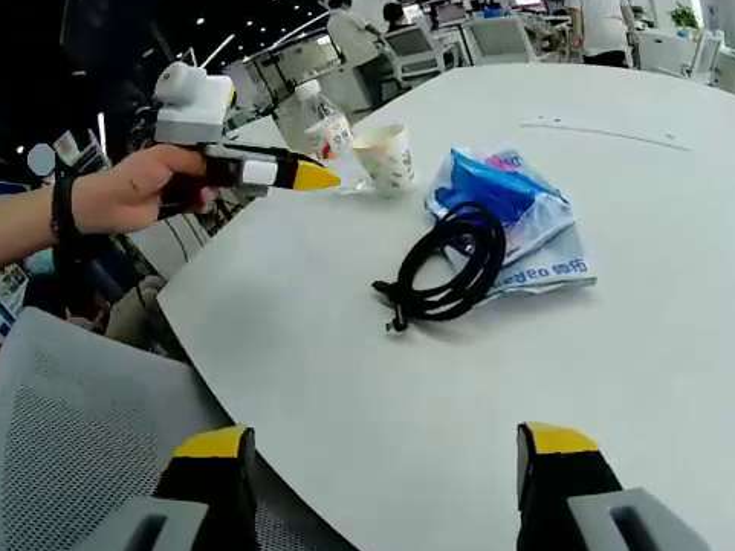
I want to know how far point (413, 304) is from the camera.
The range from the camera to point (413, 304) is 0.247 m.

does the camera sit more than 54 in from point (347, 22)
yes

